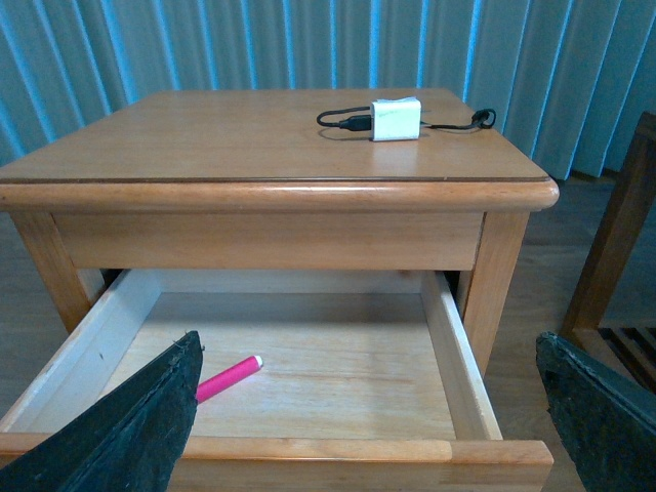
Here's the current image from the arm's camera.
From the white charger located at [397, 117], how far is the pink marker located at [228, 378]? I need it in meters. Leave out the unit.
0.305
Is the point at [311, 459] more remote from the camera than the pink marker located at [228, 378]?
No.
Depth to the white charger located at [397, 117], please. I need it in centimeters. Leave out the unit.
39.5
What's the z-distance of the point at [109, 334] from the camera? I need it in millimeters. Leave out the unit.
408
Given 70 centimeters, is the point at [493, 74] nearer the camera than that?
No.
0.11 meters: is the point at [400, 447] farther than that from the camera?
Yes.
